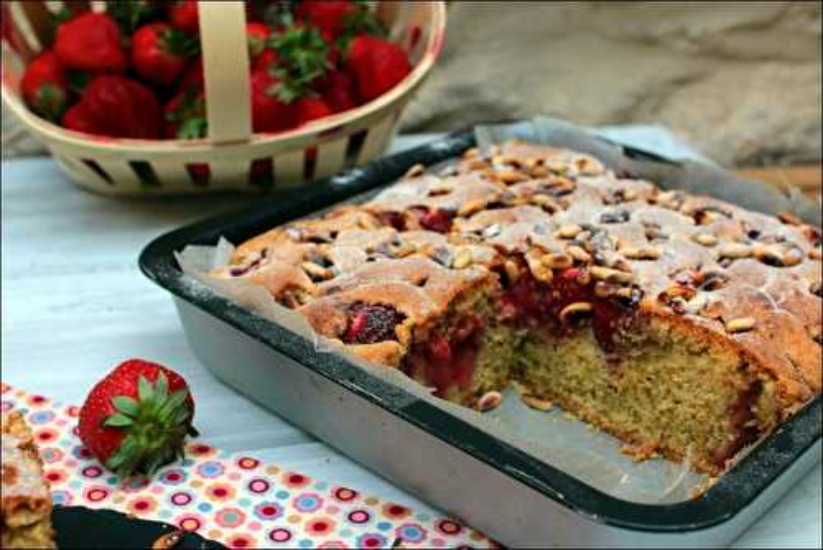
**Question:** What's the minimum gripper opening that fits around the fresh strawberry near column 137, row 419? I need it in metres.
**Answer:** 0.038 metres.

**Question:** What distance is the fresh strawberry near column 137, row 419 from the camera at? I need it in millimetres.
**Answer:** 536 millimetres.

